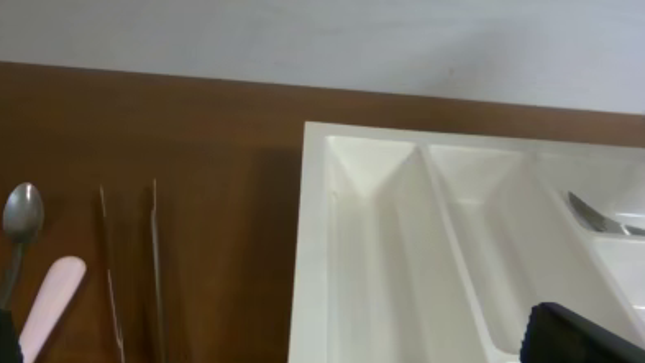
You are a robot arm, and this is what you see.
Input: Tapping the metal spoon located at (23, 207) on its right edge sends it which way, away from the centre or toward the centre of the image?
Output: Away from the centre.
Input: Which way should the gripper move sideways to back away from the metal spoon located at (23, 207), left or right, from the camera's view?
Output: Right.
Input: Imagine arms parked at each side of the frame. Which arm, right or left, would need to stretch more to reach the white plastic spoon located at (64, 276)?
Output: Right.
